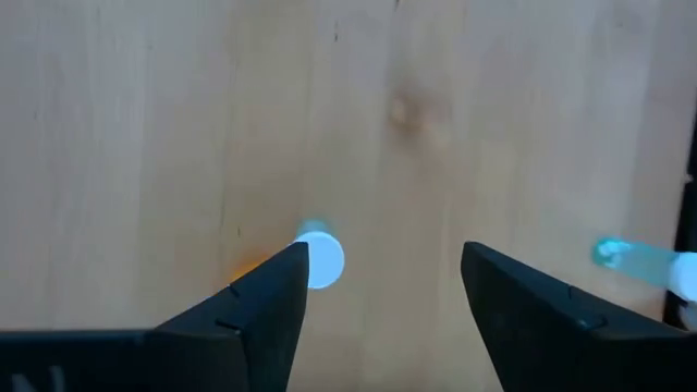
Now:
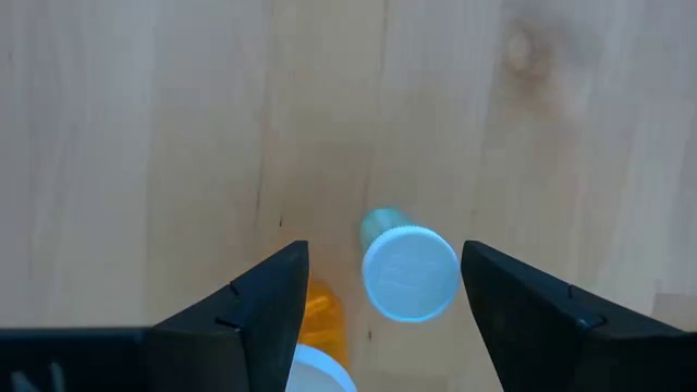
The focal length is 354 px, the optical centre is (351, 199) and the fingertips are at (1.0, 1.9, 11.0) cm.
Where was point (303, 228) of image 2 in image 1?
[254, 236]
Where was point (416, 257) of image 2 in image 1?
[316, 249]
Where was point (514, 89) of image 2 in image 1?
[397, 136]
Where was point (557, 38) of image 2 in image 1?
[425, 102]
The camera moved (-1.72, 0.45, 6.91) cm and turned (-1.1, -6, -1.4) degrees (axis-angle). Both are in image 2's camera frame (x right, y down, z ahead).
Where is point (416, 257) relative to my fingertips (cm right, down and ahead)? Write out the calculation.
Match in image 1: (316, 249)
Lens distortion: small
Corrected for the turn = (316, 249) rotated by (1.1, 6, 1.4) degrees = (352, 241)
Shift in x = 352 − 416 = -64 px
Pixels from centre = 352 − 351 = 1 px
Depth = (focal length × move right − pixels from centre × move ahead) / shift = (354 × (-1.72) − 1 × 6.91) / (-64) = (-608.88 − 6.91) / (-64) = -615.79 / (-64) = 9.6 cm
Right of the camera = (x − centre x) × depth / focal length = (416 − 351) × 9.6 / 354 = 1.8 cm
Down from the camera = (y − centre y) × depth / focal length = (257 − 199) × 9.6 / 354 = 1.6 cm
From the fingertips = (right, down, depth) − fingertips = (1.8, 1.6, 9.6) − (1.0, 1.9, 11.0) = (0.8, -0.3, -1.4) cm
If I closed now, would that point be between the fingertips? yes
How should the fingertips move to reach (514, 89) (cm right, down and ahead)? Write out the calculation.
Match in image 1: (397, 136)
Lens distortion: small
Corrected for the turn = (397, 136) rotated by (1.1, 6, 1.4) degrees = (437, 129)
Shift in x = 437 − 514 = -77 px
Pixels from centre = 437 − 351 = 86 px
Depth = (focal length × move right − pixels from centre × move ahead) / shift = (354 × (-1.72) − 86 × 6.91) / (-77) = (-608.88 − 594.26) / (-77) = -1203.14 / (-77) = 15.6 cm
Right of the camera = (x − centre x) × depth / focal length = (514 − 351) × 15.6 / 354 = 7.2 cm
Down from the camera = (y − centre y) × depth / focal length = (89 − 199) × 15.6 / 354 = -4.8 cm
From the fingertips = (right, down, depth) − fingertips = (7.2, -4.8, 15.6) − (1.0, 1.9, 11.0) = (6.2, -6.7, 4.6) cm
If I closed now, would that point be between the fingertips? no
